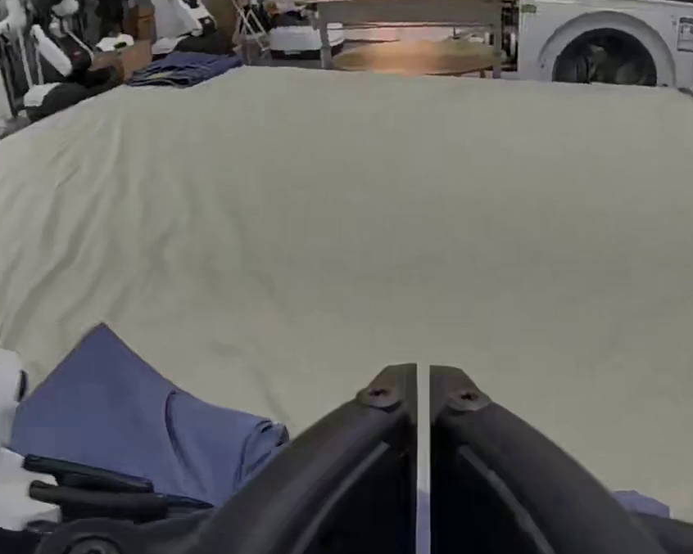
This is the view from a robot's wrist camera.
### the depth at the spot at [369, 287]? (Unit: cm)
42.8 centimeters

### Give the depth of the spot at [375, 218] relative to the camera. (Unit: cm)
52.0 centimeters

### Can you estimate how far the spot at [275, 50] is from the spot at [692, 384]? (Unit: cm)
425.2 centimeters

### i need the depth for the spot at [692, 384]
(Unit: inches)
11.0 inches

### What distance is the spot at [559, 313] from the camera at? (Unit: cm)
36.6 centimeters

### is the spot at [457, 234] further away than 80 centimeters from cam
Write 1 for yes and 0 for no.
0

